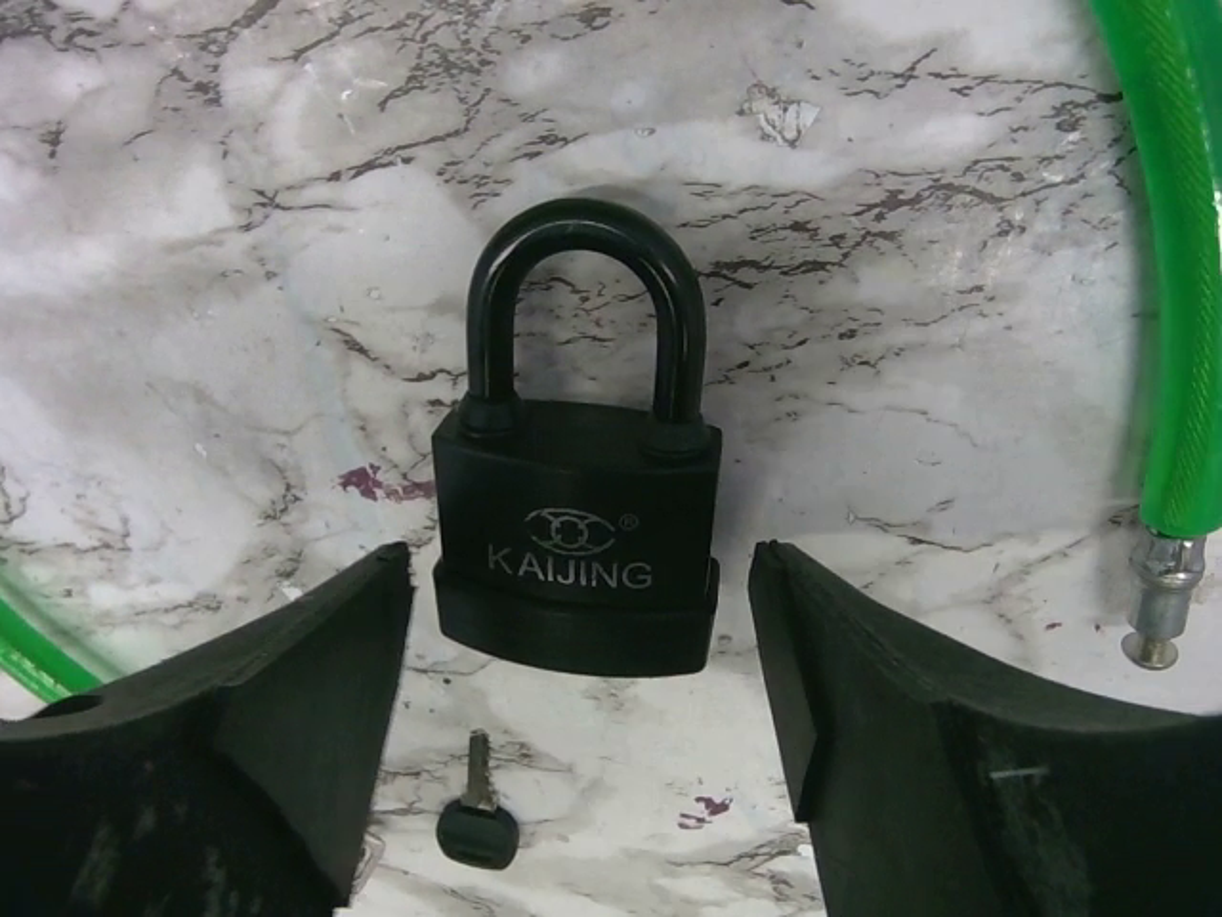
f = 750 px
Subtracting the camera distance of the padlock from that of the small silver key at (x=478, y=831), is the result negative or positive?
positive
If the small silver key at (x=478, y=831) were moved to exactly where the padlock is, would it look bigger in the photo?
yes
